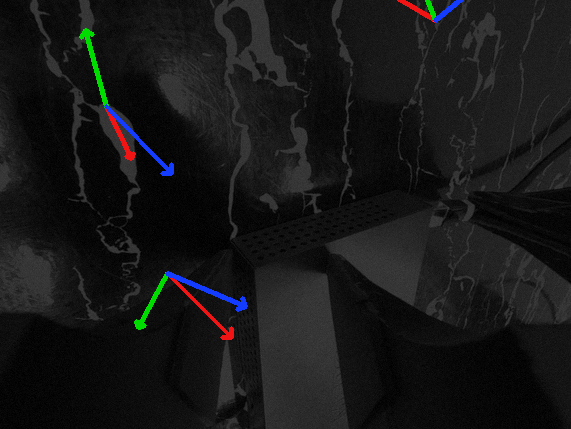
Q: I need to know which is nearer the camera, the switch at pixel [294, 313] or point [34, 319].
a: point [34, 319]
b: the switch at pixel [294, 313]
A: a: point [34, 319]
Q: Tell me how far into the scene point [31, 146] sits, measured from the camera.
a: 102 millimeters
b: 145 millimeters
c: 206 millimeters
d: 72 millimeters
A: a: 102 millimeters
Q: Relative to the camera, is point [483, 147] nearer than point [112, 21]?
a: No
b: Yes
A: a: No
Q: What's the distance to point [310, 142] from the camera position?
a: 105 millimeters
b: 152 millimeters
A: b: 152 millimeters
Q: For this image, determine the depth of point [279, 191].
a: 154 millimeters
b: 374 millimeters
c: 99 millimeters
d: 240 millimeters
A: a: 154 millimeters
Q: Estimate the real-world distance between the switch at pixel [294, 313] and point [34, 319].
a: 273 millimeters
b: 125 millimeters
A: b: 125 millimeters
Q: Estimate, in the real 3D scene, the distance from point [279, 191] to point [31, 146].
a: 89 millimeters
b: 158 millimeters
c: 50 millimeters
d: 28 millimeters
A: a: 89 millimeters
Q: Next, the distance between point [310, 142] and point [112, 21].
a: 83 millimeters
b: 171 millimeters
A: a: 83 millimeters
